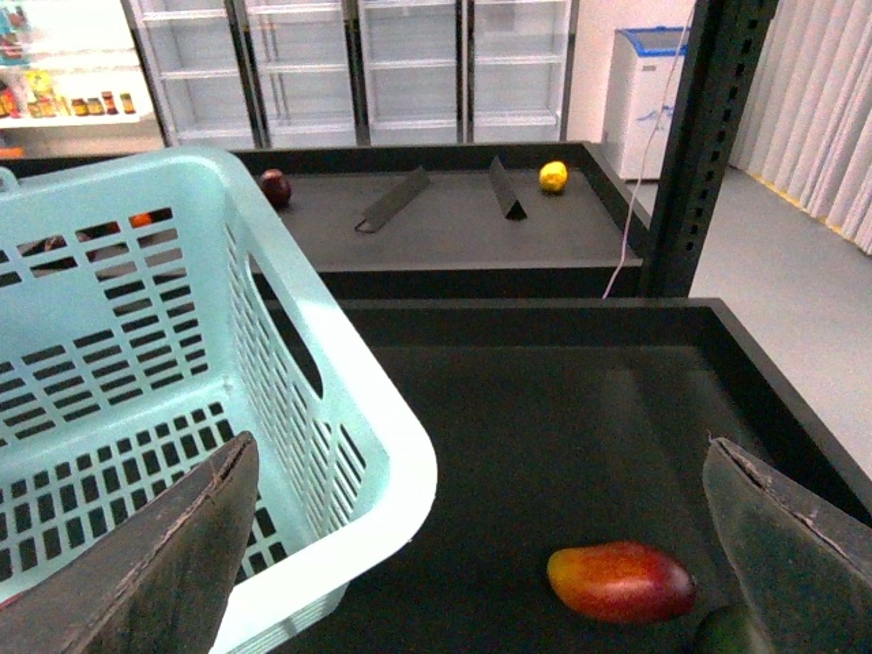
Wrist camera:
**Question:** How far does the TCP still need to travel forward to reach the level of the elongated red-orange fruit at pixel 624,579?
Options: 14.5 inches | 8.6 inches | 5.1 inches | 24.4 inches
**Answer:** 8.6 inches

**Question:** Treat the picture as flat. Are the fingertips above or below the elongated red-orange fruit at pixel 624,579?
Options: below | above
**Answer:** above

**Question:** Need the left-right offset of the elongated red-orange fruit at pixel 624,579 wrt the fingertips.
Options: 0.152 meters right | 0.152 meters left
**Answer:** 0.152 meters right

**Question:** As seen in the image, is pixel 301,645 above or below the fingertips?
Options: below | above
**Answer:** below

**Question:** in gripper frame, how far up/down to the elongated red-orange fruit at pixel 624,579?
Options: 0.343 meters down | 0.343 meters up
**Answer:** 0.343 meters down

